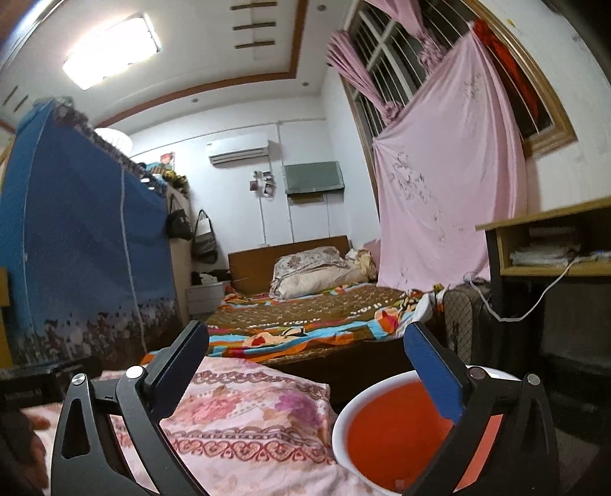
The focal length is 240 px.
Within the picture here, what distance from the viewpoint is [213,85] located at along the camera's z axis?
237.3 cm

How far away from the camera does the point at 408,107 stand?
47.16 inches

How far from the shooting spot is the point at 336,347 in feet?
2.347

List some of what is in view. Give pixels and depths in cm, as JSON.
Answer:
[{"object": "orange basin", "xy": [389, 430], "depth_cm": 27.7}]

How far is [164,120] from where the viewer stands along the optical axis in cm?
269.0

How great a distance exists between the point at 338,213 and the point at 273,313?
174.0 cm

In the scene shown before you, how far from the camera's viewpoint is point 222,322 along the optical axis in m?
1.352

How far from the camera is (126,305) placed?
1.048 m

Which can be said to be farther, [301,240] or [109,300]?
[301,240]

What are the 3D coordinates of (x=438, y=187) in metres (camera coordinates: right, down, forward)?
(0.771, -0.386, 1.143)

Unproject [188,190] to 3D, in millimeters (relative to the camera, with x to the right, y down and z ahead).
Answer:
(-1472, -829, 2688)

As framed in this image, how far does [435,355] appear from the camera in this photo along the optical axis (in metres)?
0.077

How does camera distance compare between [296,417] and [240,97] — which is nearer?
[296,417]

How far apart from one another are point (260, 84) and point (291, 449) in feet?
11.492

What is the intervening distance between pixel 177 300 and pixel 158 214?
2.529 ft

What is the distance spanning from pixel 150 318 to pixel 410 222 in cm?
188.4

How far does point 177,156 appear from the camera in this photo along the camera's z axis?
2699 mm

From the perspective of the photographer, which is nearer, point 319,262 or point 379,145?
point 379,145
